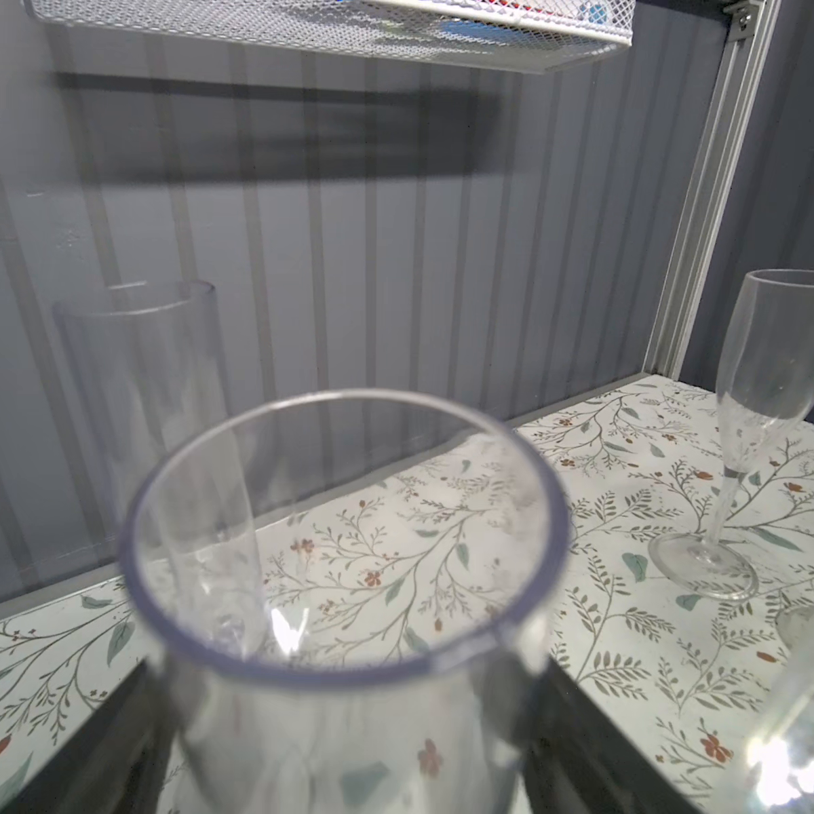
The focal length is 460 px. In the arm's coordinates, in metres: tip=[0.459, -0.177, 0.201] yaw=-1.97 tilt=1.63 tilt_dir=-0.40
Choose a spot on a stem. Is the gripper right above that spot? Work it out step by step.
Stem: at (715, 527)
Going straight down, the gripper lands: below the picture
Error right in the picture ≈ 0.279 m
Error up in the picture ≈ 0.214 m
Picture right, in the arm's axes = (cos(yaw), sin(yaw)) = (cos(-1.97), sin(-1.97)) = (-0.389, -0.921)
Picture up, in the arm's axes = (-sin(yaw), cos(yaw)) = (0.921, -0.389)
Move = error right × picture right + error up × picture up = 0.279 × (-0.389, -0.921) + 0.214 × (0.921, -0.389) = (0.089, -0.340) m
Goal = tip + move = (0.459, -0.177) + (0.089, -0.340) = (0.548, -0.517) m
Distance to move = √(0.089² + (-0.340)²) = 0.351 m
Lined up (within 0.02 m)? 0.351 ≥ 0.02, so no
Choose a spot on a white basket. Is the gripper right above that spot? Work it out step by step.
White basket: at (534, 38)
Going straight down, the gripper lands: below the picture
Error right in the picture ≈ 0.144 m
Error up in the picture ≈ 0.306 m
Picture right, in the arm's axes = (cos(yaw), sin(yaw)) = (cos(-1.97), sin(-1.97)) = (-0.389, -0.921)
Picture up, in the arm's axes = (-sin(yaw), cos(yaw)) = (0.921, -0.389)
Move = error right × picture right + error up × picture up = 0.144 × (-0.389, -0.921) + 0.306 × (0.921, -0.389) = (0.226, -0.252) m
Goal = tip + move = (0.459, -0.177) + (0.226, -0.252) = (0.685, -0.429) m
Distance to move = √(0.226² + (-0.252)²) = 0.338 m
Lined up (within 0.02 m)? 0.338 ≥ 0.02, so no
